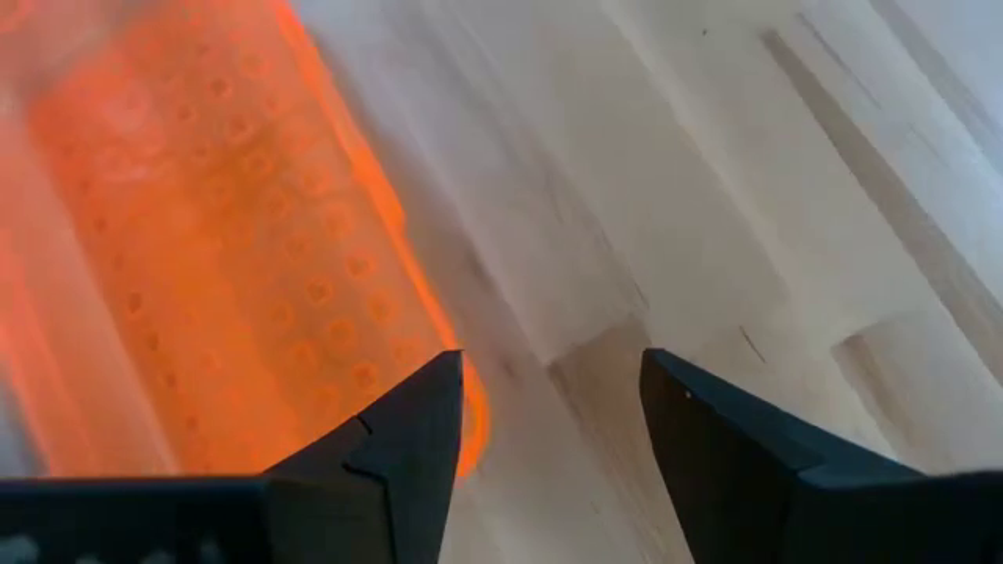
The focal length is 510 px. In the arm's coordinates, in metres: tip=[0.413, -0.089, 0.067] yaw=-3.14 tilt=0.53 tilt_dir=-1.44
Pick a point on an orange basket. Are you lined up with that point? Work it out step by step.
Orange basket: at (221, 312)
Where the gripper would land: (554, 369)
Offset right in the image: about -0.123 m
Offset up in the image: about 0.019 m
Image right, in the arm's axes = (cos(yaw), sin(yaw)) = (cos(-3.14), sin(-3.14)) = (-1.000, -0.002)
Image up, in the arm's axes = (-sin(yaw), cos(yaw)) = (0.002, -1.000)
Move = offset right * image right + offset up * image up = -0.123 * (-1.000, -0.002) + 0.019 * (0.002, -1.000) = (0.123, -0.019) m
Target = tip + move = (0.413, -0.089) + (0.123, -0.019) = (0.536, -0.108) m
Length of the move = sqrt(0.123^2 + (-0.019)^2) = 0.124 m
Lined up (within 0.02 m)? 0.124 >= 0.02, so no
